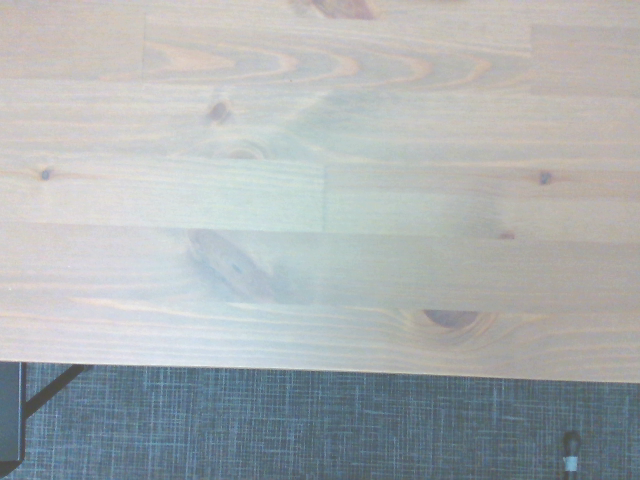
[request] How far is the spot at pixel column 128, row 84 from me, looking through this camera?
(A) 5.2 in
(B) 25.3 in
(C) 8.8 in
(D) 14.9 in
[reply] D
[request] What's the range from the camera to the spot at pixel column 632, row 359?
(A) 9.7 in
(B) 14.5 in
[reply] B
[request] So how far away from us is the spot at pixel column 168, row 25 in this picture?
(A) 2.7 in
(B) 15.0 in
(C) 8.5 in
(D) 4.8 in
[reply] B
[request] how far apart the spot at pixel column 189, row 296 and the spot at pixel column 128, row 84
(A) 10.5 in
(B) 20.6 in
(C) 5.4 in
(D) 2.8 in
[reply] C
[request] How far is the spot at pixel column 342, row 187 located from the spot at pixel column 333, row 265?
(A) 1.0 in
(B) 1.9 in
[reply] B
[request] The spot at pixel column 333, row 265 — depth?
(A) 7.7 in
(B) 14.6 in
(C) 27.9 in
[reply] B
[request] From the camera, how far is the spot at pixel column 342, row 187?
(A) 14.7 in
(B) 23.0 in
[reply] A
